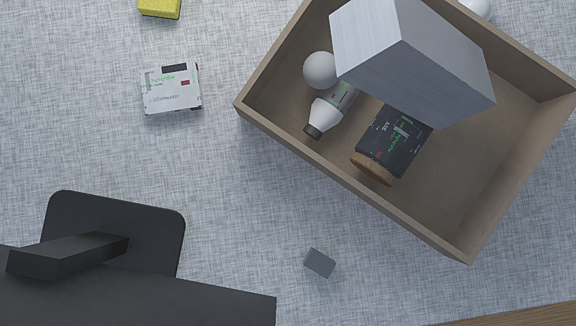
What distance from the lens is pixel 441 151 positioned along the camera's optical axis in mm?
880

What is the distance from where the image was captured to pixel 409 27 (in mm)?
621

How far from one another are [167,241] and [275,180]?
0.195 metres

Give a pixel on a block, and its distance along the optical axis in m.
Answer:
(319, 263), 0.835 m

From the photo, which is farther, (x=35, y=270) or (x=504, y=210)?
(x=504, y=210)

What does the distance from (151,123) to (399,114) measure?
0.391m

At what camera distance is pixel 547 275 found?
87.5 centimetres

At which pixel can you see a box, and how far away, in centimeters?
(171, 89), 85.5 centimeters

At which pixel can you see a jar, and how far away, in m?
[390, 145], 0.795 m

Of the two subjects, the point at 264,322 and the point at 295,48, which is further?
the point at 295,48

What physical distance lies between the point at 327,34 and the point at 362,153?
8.38 inches

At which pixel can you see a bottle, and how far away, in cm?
[330,108], 83.0 cm

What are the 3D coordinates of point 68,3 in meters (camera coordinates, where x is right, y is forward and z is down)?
(-0.355, 0.888, -0.259)

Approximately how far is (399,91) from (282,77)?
0.812 ft

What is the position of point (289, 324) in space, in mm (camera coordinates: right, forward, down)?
(2, 867, 256)

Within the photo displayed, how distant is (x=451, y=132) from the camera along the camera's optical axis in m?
0.882

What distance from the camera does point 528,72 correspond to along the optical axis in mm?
812

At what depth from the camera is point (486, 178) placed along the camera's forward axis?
87.8cm

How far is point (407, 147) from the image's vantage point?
79.9 cm

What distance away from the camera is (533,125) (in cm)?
84.8

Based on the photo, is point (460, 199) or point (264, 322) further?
point (460, 199)
